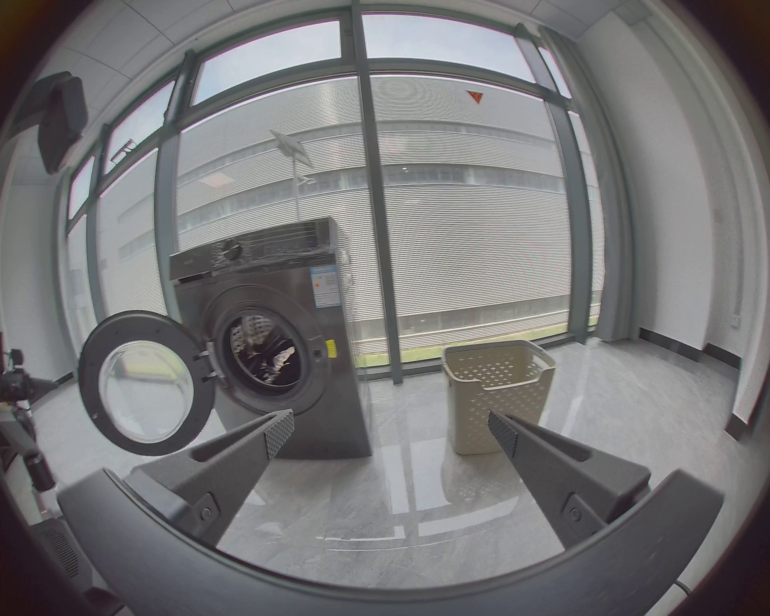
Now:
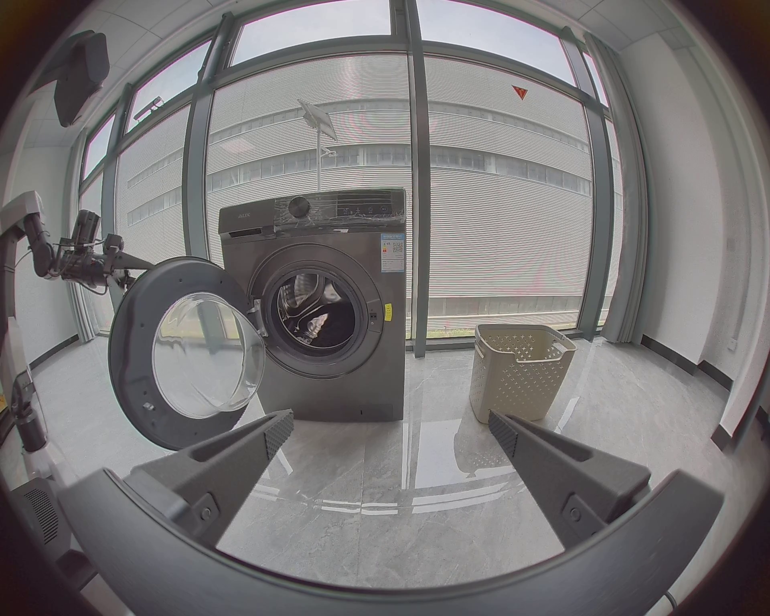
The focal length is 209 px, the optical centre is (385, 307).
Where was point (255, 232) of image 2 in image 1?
[199, 277]
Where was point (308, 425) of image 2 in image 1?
[277, 463]
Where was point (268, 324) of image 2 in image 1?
[223, 365]
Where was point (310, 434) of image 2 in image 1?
[278, 472]
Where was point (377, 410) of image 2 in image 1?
[342, 447]
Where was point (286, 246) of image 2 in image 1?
[226, 289]
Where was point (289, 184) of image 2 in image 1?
[252, 219]
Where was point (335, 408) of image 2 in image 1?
[299, 445]
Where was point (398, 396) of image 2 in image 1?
[361, 432]
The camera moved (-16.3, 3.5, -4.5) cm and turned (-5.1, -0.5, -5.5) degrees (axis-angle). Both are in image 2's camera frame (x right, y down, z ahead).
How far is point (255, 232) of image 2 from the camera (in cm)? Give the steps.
Match in image 1: (199, 277)
Lens distortion: too large to triangulate
Depth by eye ≈ 53.4 cm
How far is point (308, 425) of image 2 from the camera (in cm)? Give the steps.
Match in image 1: (277, 463)
Lens distortion: too large to triangulate
Depth by eye ≈ 75.0 cm
